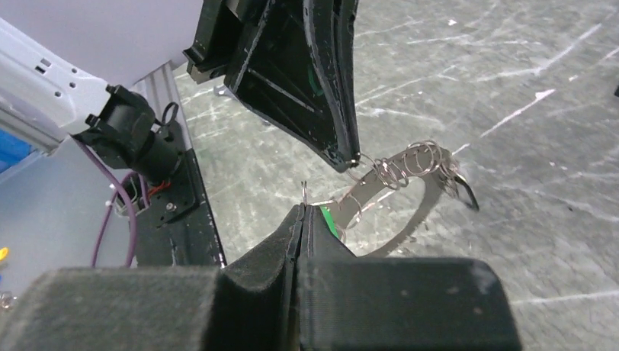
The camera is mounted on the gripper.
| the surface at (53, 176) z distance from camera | 650 millimeters. |
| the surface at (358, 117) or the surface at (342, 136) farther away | The surface at (358, 117). |
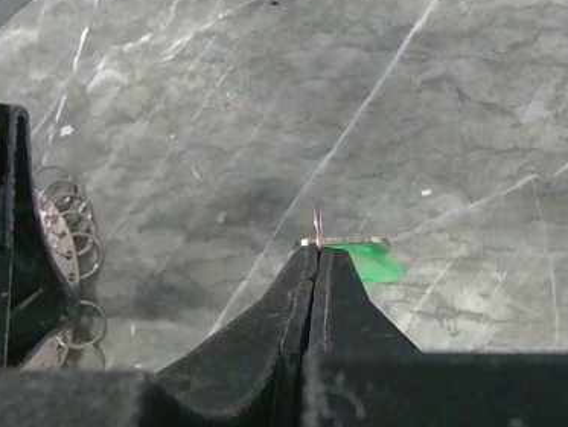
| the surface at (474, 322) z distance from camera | 268 millimeters. |
